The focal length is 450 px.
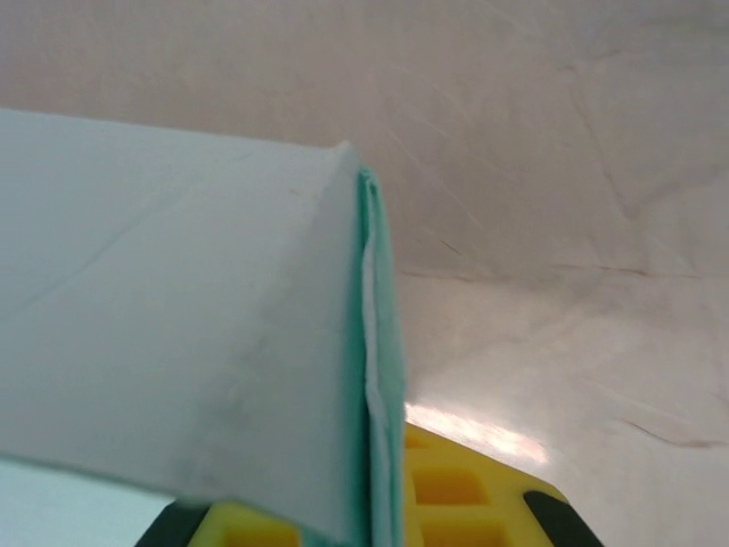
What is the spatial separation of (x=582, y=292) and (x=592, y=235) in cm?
1.6

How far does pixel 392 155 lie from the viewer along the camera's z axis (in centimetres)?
13.1

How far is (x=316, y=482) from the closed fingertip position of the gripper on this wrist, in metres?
0.023

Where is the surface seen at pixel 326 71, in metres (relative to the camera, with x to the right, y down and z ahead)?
(-0.010, -0.059, 0.130)

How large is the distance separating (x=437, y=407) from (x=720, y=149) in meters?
0.104

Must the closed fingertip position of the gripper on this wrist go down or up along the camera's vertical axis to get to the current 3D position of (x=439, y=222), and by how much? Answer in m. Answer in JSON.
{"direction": "up", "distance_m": 0.050}

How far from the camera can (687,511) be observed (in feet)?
0.436

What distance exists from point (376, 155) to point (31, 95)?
0.125 meters

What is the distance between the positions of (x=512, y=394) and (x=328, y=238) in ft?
0.247

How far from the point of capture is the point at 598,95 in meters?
0.115

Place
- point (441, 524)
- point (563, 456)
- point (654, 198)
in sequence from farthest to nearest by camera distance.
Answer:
point (563, 456) → point (654, 198) → point (441, 524)

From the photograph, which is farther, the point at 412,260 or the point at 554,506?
the point at 412,260

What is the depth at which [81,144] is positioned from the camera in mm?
162

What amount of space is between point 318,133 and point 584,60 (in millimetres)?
74

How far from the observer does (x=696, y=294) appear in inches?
4.71

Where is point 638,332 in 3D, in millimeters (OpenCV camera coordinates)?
(79, 16, 125)

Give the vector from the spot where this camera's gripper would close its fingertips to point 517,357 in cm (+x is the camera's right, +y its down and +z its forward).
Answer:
(4.6, -1.0, 4.2)

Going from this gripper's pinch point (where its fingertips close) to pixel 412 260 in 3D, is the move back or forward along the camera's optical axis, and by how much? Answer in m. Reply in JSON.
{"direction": "forward", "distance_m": 0.043}

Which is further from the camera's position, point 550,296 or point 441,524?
point 550,296

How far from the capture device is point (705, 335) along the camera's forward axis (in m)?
0.121

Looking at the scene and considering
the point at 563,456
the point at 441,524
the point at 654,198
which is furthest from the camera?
the point at 563,456

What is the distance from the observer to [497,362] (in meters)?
0.137

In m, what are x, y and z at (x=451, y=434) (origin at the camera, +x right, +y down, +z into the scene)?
(0.030, 0.052, 0.146)

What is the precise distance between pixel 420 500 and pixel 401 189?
87 mm

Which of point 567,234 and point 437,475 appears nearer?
point 437,475

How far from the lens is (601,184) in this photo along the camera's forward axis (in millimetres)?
119

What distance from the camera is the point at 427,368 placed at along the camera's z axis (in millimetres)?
143
